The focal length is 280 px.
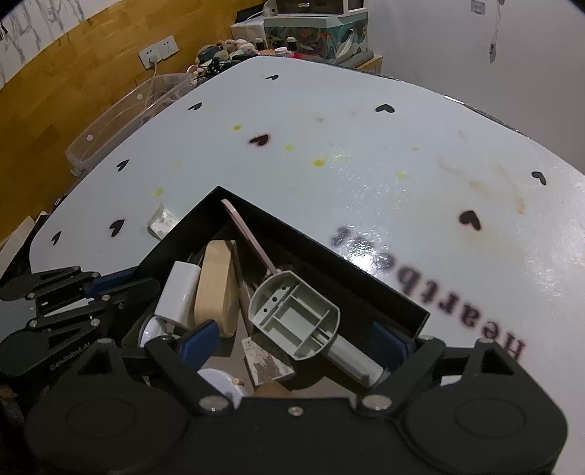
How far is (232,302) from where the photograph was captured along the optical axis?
0.738ft

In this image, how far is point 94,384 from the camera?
0.05 m

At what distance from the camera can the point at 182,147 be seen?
0.41m

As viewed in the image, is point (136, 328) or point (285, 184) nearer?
point (136, 328)

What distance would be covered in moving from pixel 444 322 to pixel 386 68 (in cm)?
125.6

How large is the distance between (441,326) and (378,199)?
0.15 meters

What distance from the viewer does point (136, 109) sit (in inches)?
28.74

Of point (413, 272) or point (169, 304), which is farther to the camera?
point (413, 272)

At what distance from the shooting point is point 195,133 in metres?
0.43

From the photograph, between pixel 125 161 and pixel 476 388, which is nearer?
pixel 476 388

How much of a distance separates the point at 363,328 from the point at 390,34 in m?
1.25

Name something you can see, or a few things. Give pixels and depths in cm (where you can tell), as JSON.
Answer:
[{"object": "white table", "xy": [366, 145], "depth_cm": 34.2}, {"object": "clear plastic bin", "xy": [116, 126]}, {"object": "black box", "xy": [348, 279], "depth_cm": 19.7}, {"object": "tan tape roll", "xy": [215, 287], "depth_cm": 21.5}, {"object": "white adapter", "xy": [182, 291], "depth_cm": 21.1}]

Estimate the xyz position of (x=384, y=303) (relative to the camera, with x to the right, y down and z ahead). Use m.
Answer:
(0.064, 0.046, 0.184)

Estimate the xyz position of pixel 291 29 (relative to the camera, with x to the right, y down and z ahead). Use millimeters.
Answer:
(-7, -851, 899)

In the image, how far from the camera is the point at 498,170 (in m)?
0.29

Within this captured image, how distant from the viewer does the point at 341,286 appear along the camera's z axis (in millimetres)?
216

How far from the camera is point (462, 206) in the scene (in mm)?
268

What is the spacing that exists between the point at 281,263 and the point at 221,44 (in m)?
1.20
